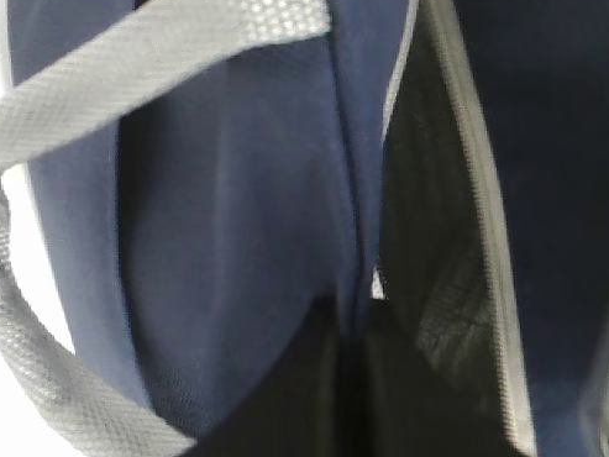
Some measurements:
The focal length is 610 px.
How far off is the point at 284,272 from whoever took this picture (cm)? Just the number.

11.9

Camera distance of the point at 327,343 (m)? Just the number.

0.097

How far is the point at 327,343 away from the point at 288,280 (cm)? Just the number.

2.4

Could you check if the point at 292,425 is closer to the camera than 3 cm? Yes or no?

No.

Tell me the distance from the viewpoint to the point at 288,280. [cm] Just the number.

11.9

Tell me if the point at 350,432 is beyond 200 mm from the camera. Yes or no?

No.

